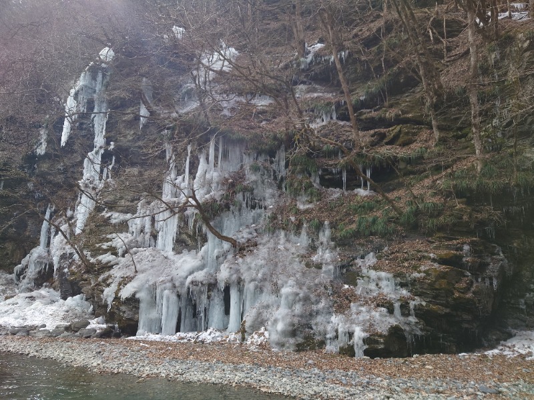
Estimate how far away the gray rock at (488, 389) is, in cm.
479.7
